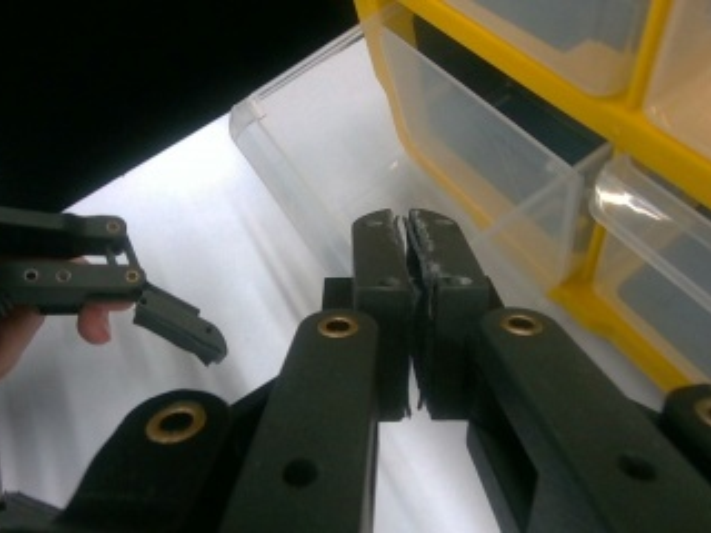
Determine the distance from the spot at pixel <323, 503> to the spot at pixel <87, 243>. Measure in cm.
approx 18.1 cm

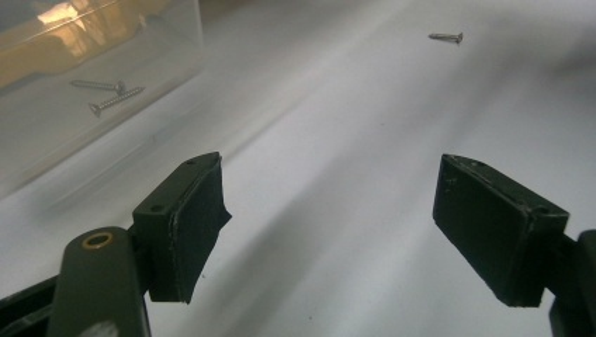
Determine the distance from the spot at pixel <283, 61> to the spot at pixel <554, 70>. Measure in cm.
approx 20.6 cm

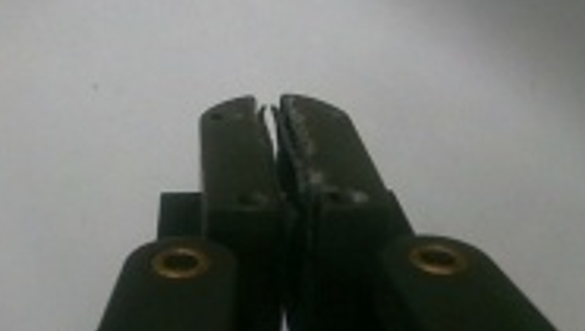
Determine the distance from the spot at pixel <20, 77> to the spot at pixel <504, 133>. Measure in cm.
approx 12.1 cm

